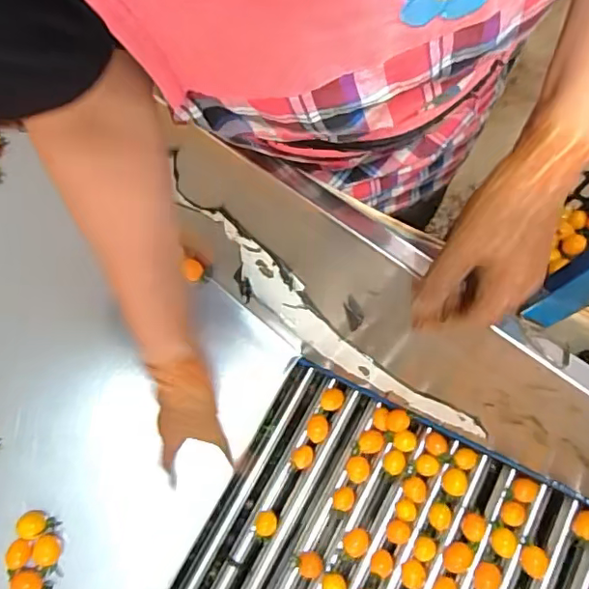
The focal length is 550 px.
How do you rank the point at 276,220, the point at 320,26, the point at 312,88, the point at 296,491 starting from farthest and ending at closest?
the point at 296,491 > the point at 276,220 > the point at 312,88 > the point at 320,26

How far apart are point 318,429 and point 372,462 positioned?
7.1cm

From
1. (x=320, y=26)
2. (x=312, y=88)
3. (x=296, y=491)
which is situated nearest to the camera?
(x=320, y=26)

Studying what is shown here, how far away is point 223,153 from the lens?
0.519 m

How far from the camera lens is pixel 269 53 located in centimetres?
21.9

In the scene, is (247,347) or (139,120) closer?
(139,120)

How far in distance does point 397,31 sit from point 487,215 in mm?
140

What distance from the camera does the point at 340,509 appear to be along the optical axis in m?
0.586

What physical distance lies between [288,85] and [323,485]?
0.491m

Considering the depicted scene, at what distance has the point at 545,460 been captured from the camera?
1.962 feet

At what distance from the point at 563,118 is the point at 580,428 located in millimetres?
275

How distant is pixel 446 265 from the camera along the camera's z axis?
0.341 meters

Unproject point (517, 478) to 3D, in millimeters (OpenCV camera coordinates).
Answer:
(231, 191, 567)

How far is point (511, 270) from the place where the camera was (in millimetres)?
325

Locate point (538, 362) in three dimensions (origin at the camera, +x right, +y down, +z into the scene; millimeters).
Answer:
(193, 54, 431)

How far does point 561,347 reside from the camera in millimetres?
437

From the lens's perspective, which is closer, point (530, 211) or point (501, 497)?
point (530, 211)

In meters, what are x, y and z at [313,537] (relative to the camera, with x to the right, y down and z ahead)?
(0.021, 0.265, 0.595)

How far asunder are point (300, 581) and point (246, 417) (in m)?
0.181

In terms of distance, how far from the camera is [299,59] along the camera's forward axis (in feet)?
0.735

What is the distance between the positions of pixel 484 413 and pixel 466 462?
0.317ft

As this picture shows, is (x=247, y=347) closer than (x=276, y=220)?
No

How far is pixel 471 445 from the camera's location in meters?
0.586
